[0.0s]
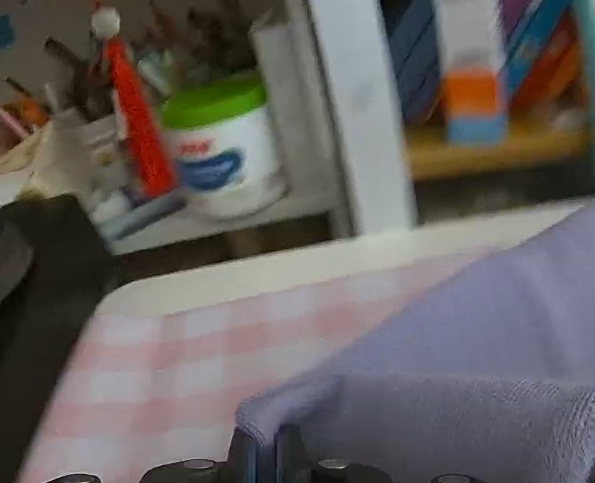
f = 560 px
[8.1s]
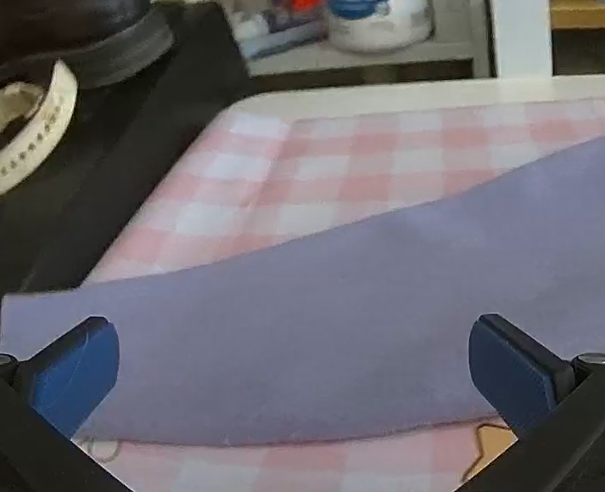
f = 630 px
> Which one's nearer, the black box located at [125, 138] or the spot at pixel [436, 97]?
The black box located at [125, 138]
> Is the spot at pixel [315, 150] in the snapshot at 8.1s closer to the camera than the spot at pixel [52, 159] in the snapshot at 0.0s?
Yes
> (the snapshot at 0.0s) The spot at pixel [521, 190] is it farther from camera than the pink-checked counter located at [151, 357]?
Yes
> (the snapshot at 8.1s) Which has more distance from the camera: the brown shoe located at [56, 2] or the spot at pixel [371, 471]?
The brown shoe located at [56, 2]
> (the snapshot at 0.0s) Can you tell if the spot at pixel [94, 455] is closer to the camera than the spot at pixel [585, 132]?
Yes
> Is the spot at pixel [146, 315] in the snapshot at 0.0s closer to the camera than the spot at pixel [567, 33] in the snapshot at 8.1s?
Yes
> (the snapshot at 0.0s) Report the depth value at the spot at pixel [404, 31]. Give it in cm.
40.3 cm
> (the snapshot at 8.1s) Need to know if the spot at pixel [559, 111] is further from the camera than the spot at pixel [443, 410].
Yes
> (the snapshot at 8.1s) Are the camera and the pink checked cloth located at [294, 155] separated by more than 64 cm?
No
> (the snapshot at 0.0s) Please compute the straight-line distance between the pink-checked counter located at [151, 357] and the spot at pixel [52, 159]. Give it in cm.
23.4 cm
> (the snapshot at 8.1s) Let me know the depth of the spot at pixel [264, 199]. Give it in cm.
32.5 cm
